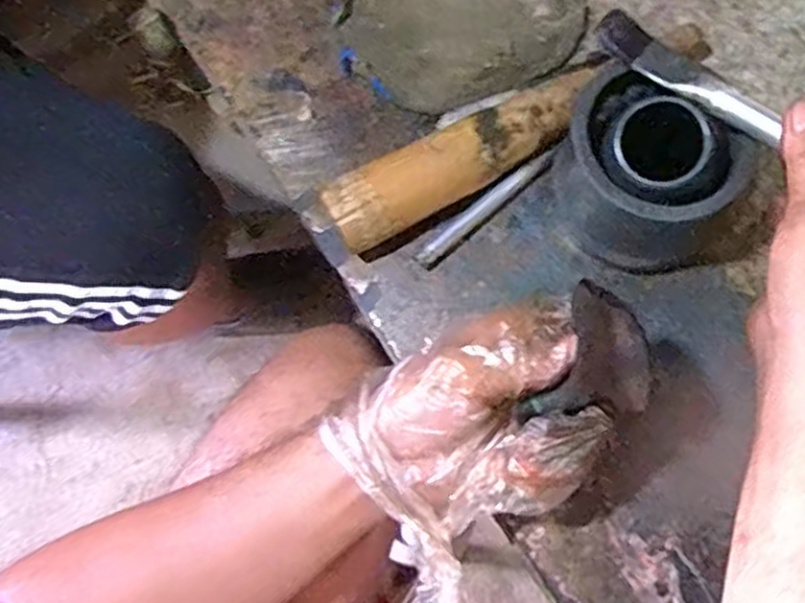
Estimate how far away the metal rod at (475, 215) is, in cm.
50.3
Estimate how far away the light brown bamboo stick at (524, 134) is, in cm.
50.2
